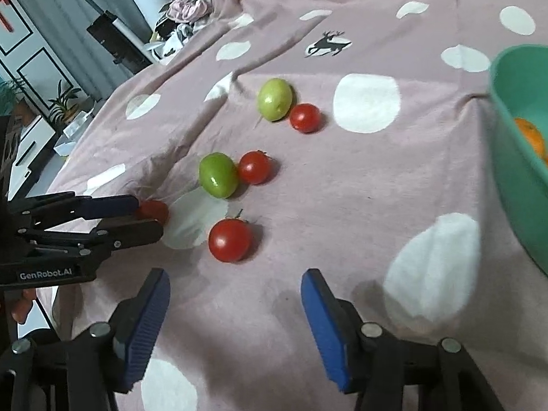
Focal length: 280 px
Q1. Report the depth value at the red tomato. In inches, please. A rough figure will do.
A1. 7 inches, roughly.

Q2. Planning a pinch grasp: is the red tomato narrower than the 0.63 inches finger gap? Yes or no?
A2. no

